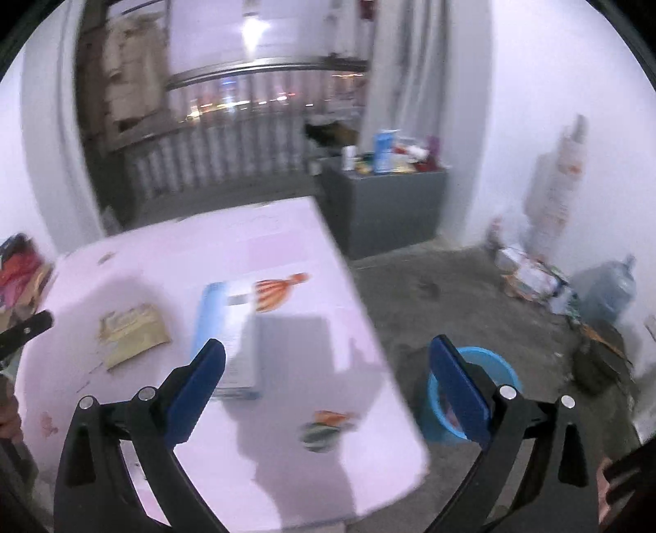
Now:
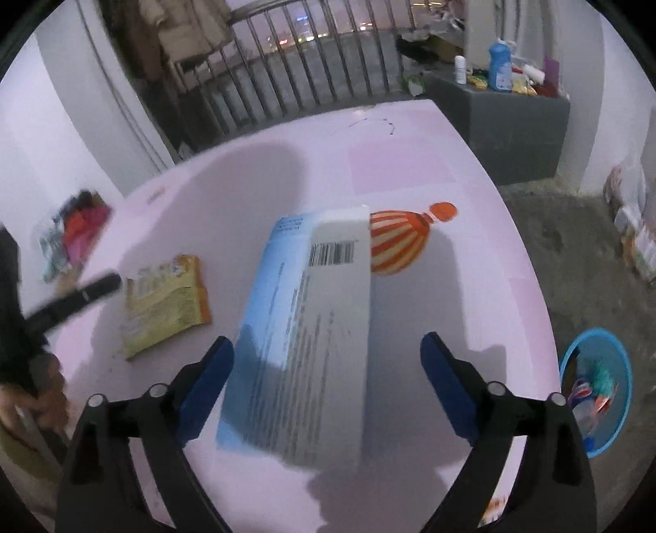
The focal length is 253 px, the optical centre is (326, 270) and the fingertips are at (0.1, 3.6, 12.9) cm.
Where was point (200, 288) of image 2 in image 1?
[161, 322]
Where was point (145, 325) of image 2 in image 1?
[122, 346]
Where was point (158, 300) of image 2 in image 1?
[132, 330]
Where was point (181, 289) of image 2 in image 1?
[149, 323]
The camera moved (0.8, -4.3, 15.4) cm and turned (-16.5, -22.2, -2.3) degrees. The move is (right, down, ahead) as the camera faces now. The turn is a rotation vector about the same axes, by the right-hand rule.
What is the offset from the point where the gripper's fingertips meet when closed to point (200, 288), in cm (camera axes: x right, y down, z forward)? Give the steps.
In image 1: (161, 322)
Lens distortion: too large to triangulate
Depth ≈ 19.1 cm
Right of the camera ≈ -10.4 cm
Down from the camera ≈ 1.5 cm
Offset = (right, down, depth) − fingertips = (-10.4, 1.5, 19.1) − (0.1, 3.6, 12.9) = (-10.5, -2.1, 6.2) cm
Between the fingers? no
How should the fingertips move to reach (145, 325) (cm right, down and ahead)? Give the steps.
In image 1: (122, 346)
Lens distortion: too large to triangulate
Depth ≈ 17.8 cm
Right of the camera ≈ -16.0 cm
Down from the camera ≈ 4.8 cm
Offset = (right, down, depth) − fingertips = (-16.0, 4.8, 17.8) − (0.1, 3.6, 12.9) = (-16.1, 1.2, 4.9) cm
Between the fingers? no
